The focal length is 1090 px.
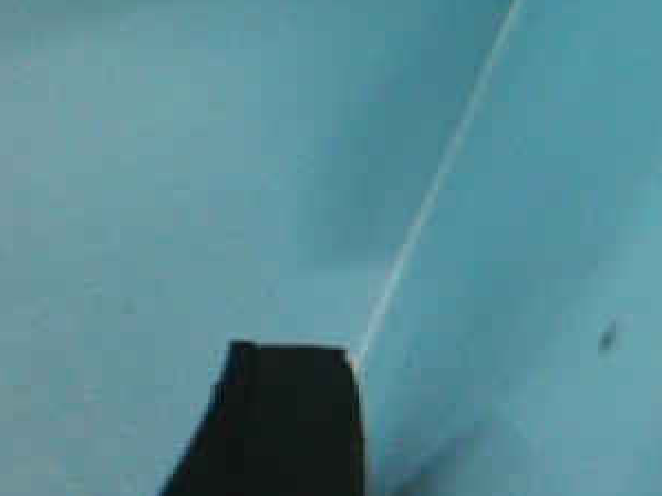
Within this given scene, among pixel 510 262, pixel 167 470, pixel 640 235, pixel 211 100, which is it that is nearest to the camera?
pixel 640 235

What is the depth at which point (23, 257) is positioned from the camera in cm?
15.1

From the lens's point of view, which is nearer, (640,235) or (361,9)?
(640,235)

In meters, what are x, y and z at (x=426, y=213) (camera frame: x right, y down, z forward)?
(0.013, -0.005, 0.153)

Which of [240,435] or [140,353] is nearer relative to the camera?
[240,435]

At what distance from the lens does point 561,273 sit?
10.0 centimetres

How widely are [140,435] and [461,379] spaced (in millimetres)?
68

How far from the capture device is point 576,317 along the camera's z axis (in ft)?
0.302

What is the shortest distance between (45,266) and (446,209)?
0.053 meters

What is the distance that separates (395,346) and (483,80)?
0.124 feet

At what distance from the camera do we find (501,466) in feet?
0.314

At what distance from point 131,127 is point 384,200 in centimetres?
3.5

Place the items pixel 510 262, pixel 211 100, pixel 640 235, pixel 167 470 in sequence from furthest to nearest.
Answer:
pixel 167 470 → pixel 211 100 → pixel 510 262 → pixel 640 235

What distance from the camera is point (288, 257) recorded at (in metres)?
0.155

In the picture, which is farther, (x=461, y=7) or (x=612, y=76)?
(x=461, y=7)

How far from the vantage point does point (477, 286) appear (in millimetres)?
123

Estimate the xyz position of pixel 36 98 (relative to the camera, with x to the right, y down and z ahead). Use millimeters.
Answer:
(-36, -19, 139)

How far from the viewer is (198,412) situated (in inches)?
6.65

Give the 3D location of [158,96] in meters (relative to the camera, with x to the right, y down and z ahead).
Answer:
(-0.022, -0.019, 0.140)

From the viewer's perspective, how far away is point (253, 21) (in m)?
0.136

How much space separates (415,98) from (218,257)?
0.115ft

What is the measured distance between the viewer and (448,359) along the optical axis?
12.4 centimetres
